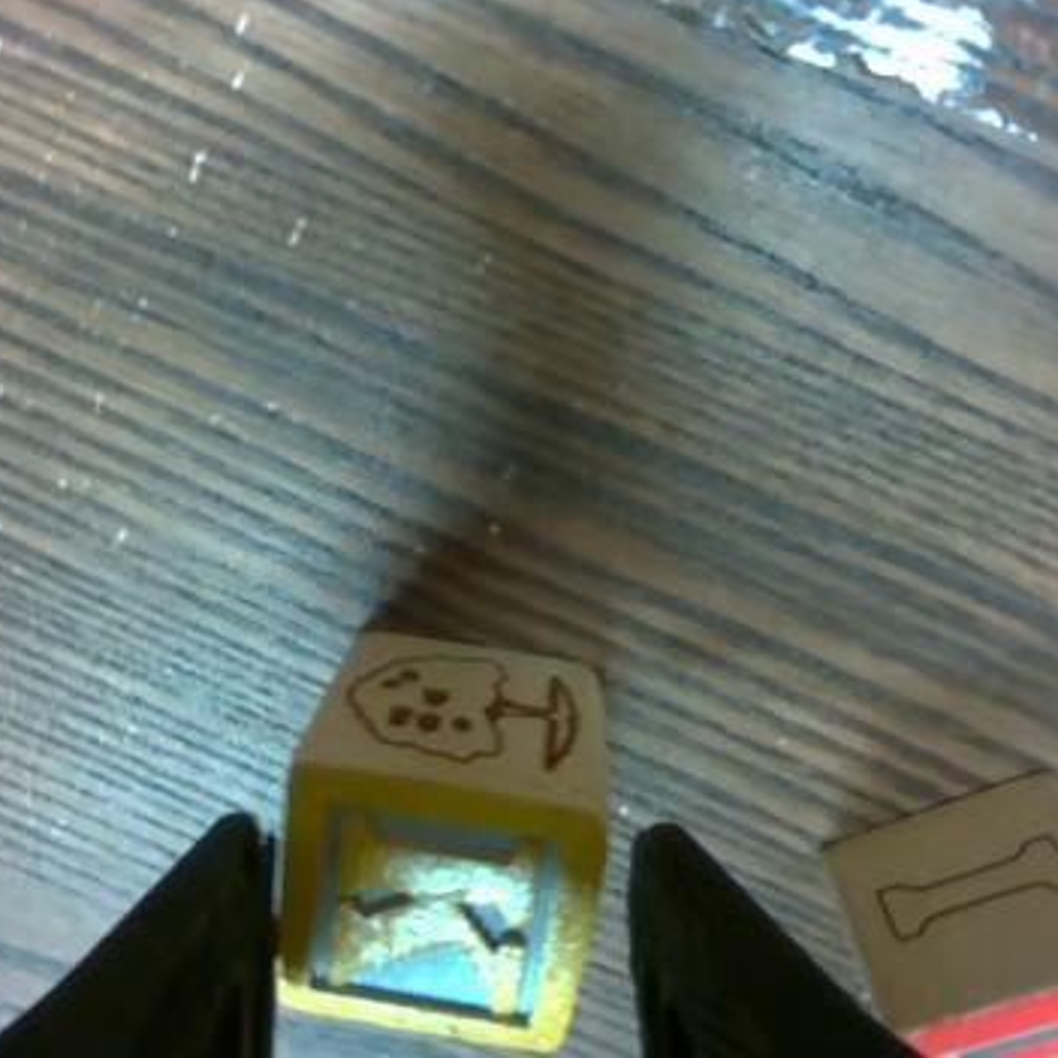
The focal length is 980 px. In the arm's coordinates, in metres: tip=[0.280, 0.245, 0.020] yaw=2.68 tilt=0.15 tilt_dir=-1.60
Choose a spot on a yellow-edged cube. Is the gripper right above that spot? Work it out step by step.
Yellow-edged cube: at (447, 770)
Going straight down, the gripper lands at: (474, 870)
Offset right in the image ~ -0.003 m
Offset up in the image ~ 0.012 m
Image right, in the arm's axes = (cos(yaw), sin(yaw)) = (cos(2.68), sin(2.68)) = (-0.895, 0.445)
Image up, in the arm's axes = (-sin(yaw), cos(yaw)) = (-0.445, -0.895)
Move = offset right * image right + offset up * image up = -0.003 * (-0.895, 0.445) + 0.012 * (-0.445, -0.895) = (-0.003, -0.012) m
Target = tip + move = (0.280, 0.245) + (-0.003, -0.012) = (0.277, 0.233) m
Distance to move = sqrt((-0.003)**2 + (-0.012)**2) = 0.012 m
Lined up (within 0.02 m)? 0.012 < 0.02, so yes
